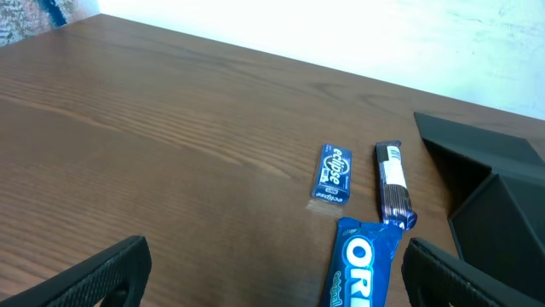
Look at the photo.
the blue packet at [368, 240] left-right offset from the gripper axis (meters; use signs: + is left): -0.080
the blue packet at [368, 240] forward distance from tips along the approach axis (meters): 0.108
